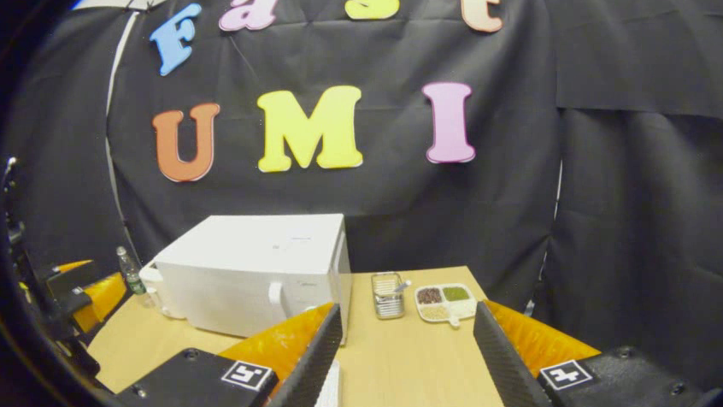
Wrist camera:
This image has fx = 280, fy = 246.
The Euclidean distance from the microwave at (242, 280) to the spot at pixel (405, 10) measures 1076 millimetres.
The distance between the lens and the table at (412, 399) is 378 millimetres.
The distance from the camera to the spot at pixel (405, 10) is 753 millimetres.
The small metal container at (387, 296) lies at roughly 665 millimetres from the camera.
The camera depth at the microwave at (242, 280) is 474 millimetres.
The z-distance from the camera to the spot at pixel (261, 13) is 735 millimetres.
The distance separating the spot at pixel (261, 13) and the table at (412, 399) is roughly 1368 millimetres.
